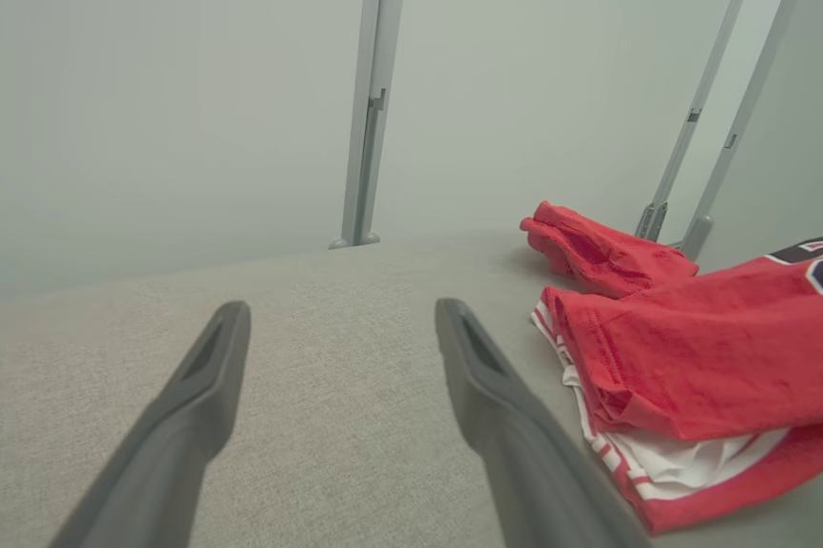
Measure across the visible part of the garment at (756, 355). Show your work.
Physical size ≈ 13.7 cm
Edges: (739, 265), (783, 492)
Size in the image = √((783 - 739)² + (492 - 265)²) = 231 px
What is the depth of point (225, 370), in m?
0.079
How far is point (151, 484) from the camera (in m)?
0.061
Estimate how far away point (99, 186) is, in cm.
59.1
